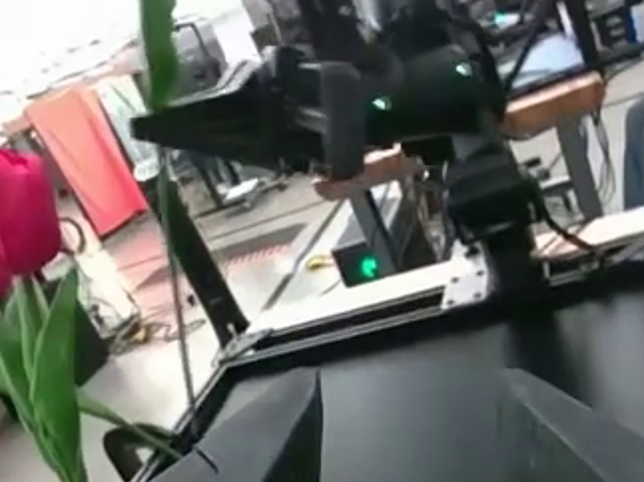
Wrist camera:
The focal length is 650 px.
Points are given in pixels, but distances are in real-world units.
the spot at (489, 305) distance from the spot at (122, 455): 425 millimetres
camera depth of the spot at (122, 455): 694 millimetres
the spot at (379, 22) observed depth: 406 millimetres
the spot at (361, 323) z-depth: 752 millimetres
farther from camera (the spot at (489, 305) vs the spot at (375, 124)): the spot at (489, 305)
